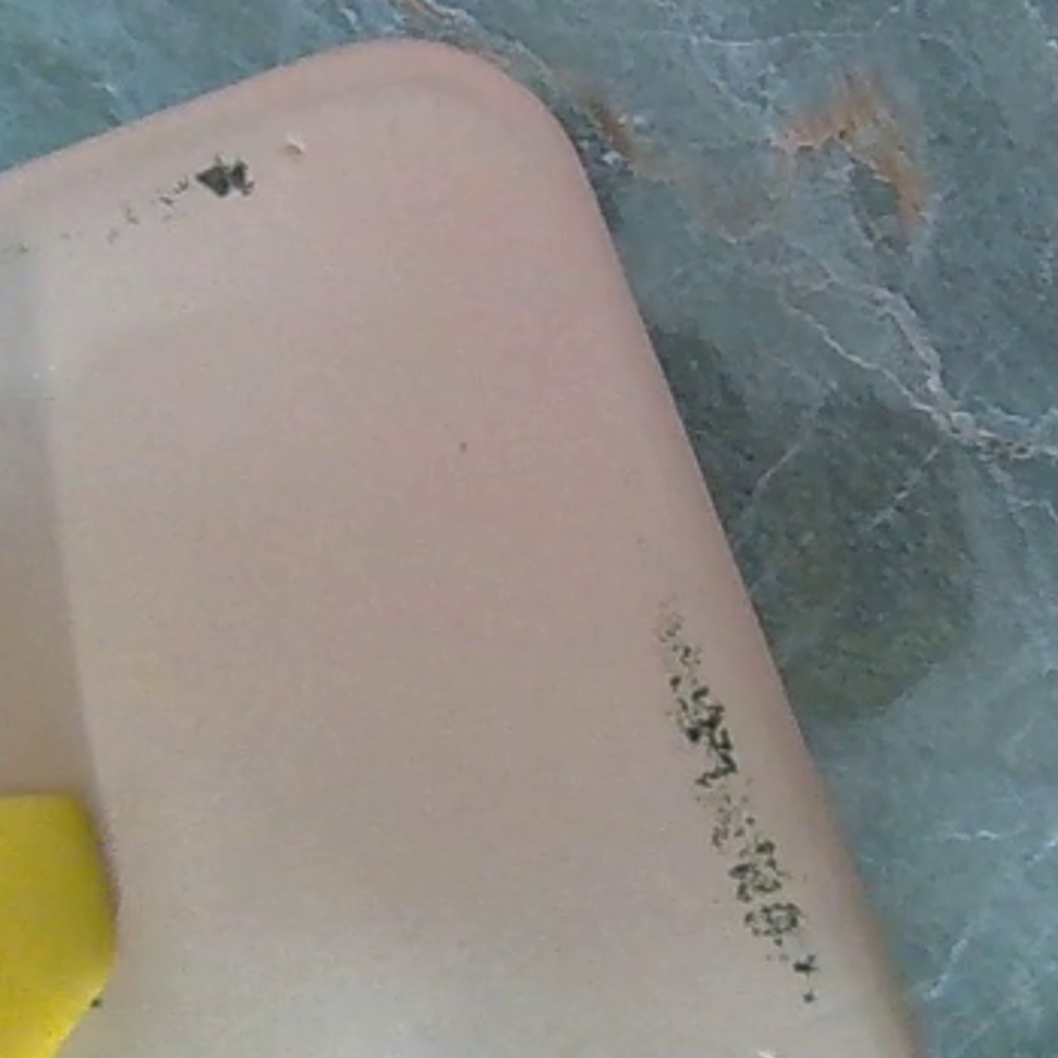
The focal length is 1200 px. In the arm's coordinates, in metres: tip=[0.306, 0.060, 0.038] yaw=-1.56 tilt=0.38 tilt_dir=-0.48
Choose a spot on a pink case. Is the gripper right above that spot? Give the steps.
Pink case: pixel (350, 601)
Spot straight below the gripper: (649, 802)
Gap right in the picture ≈ -0.022 m
Gap up in the picture ≈ 0.018 m
Picture right, in the arm's axes = (cos(yaw), sin(yaw)) = (cos(-1.56), sin(-1.56)) = (0.011, -1.000)
Picture up, in the arm's axes = (-sin(yaw), cos(yaw)) = (1.000, 0.011)
Move = gap right × picture right + gap up × picture up = -0.022 × (0.011, -1.000) + 0.018 × (1.000, 0.011) = (0.018, 0.022) m
Goal = tip + move = (0.306, 0.060) + (0.018, 0.022) = (0.324, 0.082) m
Distance to move = √(0.018² + 0.022²) = 0.028 m
Lined up (within 0.02 m)? 0.028 ≥ 0.02, so no
